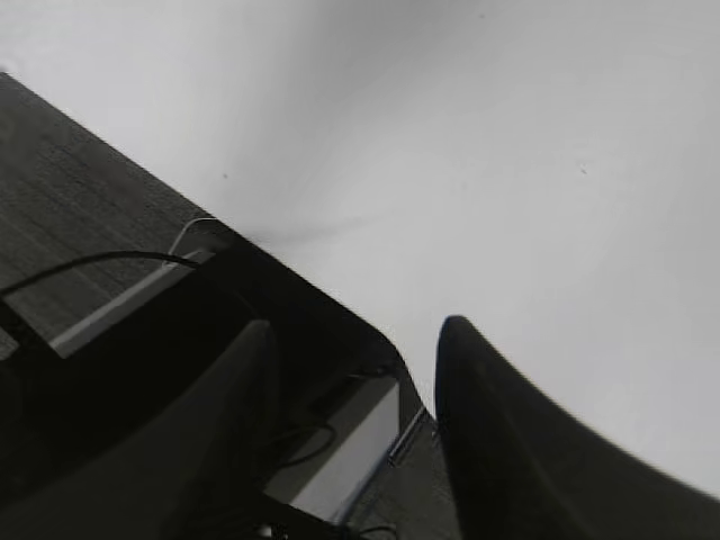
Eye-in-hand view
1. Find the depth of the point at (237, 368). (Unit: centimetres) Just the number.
9.5
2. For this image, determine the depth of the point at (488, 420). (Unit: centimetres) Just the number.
8.2
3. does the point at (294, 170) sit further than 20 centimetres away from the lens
Yep
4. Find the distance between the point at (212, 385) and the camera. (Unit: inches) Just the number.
3.6
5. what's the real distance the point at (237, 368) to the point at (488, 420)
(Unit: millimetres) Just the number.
43
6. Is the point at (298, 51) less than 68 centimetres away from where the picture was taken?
Yep
